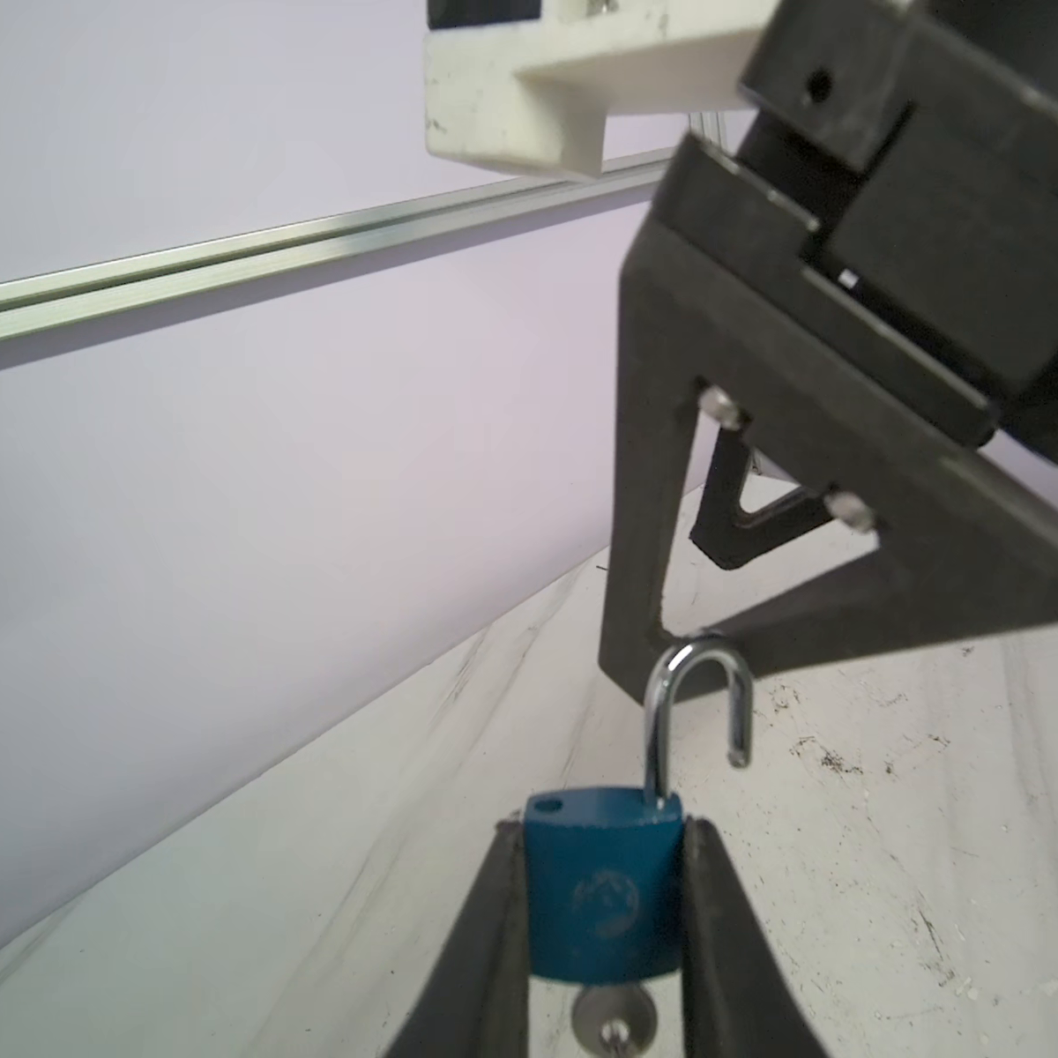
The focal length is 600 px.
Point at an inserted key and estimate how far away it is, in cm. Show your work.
Pixel: (614, 1021)
Endpoints: (570, 1020), (657, 1020)
Span in pixels = 657 - 570 = 87 px
Physical span ≈ 1.2 cm
Distance = focal length · physical span / span in pixels = 600 · 1.2 / 87 = 8.3 cm
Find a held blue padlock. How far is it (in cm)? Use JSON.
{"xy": [599, 902], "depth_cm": 8.5}
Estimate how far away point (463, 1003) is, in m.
0.06
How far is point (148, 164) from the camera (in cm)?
41.6
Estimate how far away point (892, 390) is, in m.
0.07
